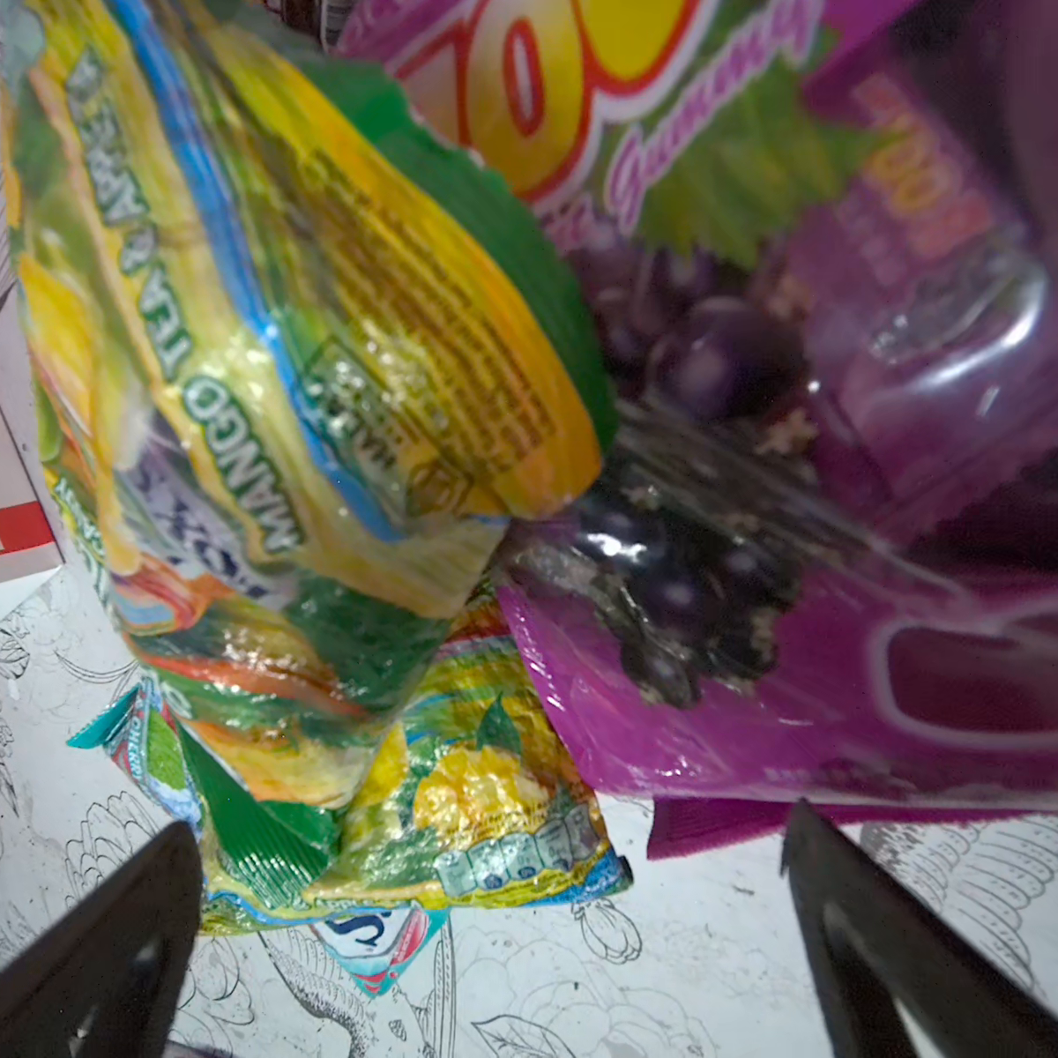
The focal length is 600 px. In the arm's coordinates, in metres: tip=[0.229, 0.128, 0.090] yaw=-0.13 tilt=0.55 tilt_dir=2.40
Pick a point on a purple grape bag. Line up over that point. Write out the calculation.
Purple grape bag: pixel (943, 550)
Where the gripper would land: (584, 731)
Offset right in the picture ≈ 0.054 m
Offset up in the picture ≈ 0.051 m
Picture right, in the arm's axes = (cos(yaw), sin(yaw)) = (cos(-0.13), sin(-0.13)) = (0.992, -0.130)
Picture up, in the arm's axes = (-sin(yaw), cos(yaw)) = (0.130, 0.992)
Move = offset right * picture right + offset up * picture up = 0.054 * (0.992, -0.130) + 0.051 * (0.130, 0.992) = (0.060, 0.044) m
Target = tip + move = (0.229, 0.128) + (0.060, 0.044) = (0.289, 0.172) m
Distance to move = sqrt(0.060^2 + 0.044^2) = 0.074 m
Already lined up (within 0.02 m)? 0.074 >= 0.02, so no
